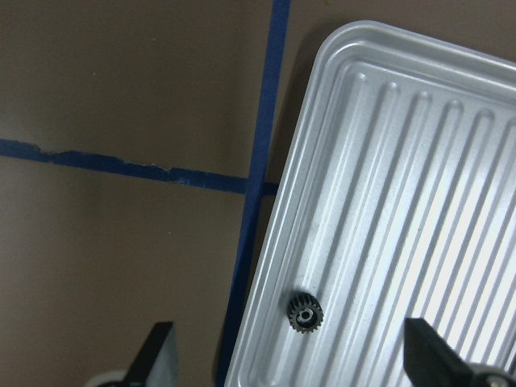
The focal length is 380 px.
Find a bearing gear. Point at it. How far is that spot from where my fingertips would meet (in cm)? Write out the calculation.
Where the fingertips would meet: pixel (287, 328), depth ≈ 16.0 cm
Bearing gear: pixel (303, 310), depth ≈ 23.0 cm
Forward = object depth - fingertip depth = 23.0 - 16.0 = 7.0 cm
Right of the fingertips ≈ 1.5 cm
Down from the fingertips ≈ 1.4 cm
Distance = sqrt(forward^2 + right^2 + down^2) = sqrt(7.0^2 + 1.5^2 + 1.4^2) = 7.3 cm
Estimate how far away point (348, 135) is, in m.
0.227
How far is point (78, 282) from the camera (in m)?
0.238
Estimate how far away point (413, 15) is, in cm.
21.8
